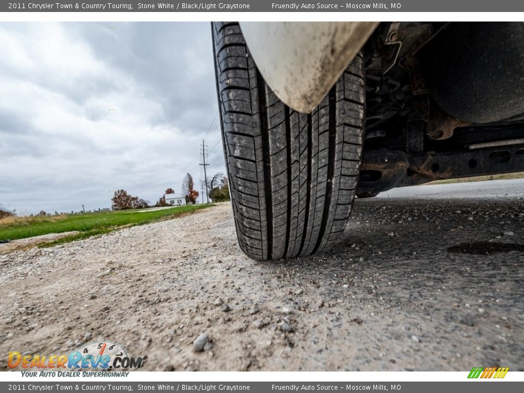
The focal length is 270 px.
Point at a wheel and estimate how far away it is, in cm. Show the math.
Location: (286, 155)
Endpoints: (237, 24), (313, 253)
Span in pixels = √((313 - 237)² + (253 - 24)²) = 241 px
Real span ≈ 38.0 cm
Depth = focal length · real span / span in pixels = 270 · 38.0 / 241 = 42.6 cm
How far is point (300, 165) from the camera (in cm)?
42.7
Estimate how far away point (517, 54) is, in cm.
40.5
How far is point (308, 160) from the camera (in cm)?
42.7
